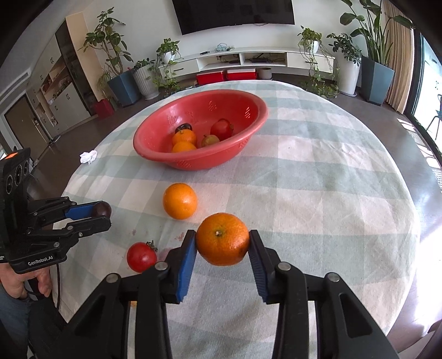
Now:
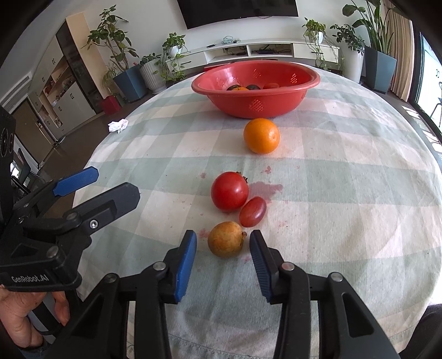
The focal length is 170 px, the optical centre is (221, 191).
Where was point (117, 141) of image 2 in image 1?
[86, 174]
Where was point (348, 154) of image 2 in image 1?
[277, 221]
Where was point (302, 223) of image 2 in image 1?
[195, 295]
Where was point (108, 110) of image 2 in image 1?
[100, 114]
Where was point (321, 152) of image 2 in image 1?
[243, 219]
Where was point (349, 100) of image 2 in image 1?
[316, 133]
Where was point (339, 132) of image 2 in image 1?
[278, 189]
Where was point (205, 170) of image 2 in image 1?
[136, 227]
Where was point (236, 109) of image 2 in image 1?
[169, 164]
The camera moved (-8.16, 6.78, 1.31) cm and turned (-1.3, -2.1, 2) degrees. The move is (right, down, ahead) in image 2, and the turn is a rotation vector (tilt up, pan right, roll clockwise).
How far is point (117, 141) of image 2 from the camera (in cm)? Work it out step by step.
Match in image 1: (86, 174)
Lens distortion: too large to triangulate
Estimated depth ≈ 29.0 cm
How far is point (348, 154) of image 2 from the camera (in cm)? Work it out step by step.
Match in image 1: (277, 221)
Lens distortion: too large to triangulate
Estimated depth ≈ 15.1 cm
